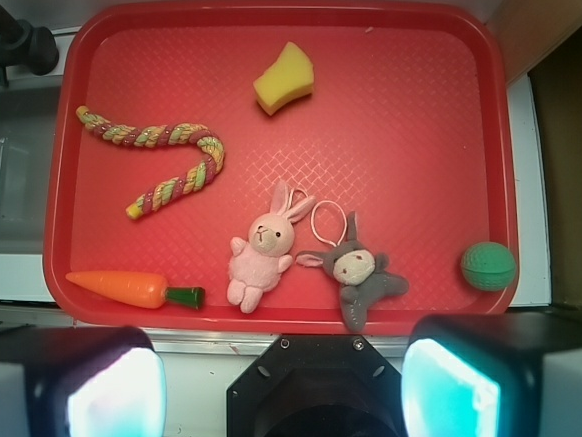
Q: the red tray at (x=419, y=133) vs the green ball at (x=489, y=265), which is further away
A: The red tray.
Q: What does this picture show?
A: A red tray seen from above holds a colorful twisted rope, a yellow sponge-like block, a toy carrot, two small plush animals and a green ball, with parts of a gripper along the bottom edge.
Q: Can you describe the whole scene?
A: A red tray with rounded corners fills most of the view, with a handful of toys and small items spread out on it. Two plush animals, one pink and one grey, lie near the front edge, with a carrot to their left, a green ball to their right, and a striped rope and a yellow block farther back. Black gripper parts with bright glowing areas show at the bottom of the picture.
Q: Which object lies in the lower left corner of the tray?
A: A toy carrot
Q: Tell me if the yellow sponge at (x=285, y=78) is nearer to the camera than 60 centimeters.
A: Yes.
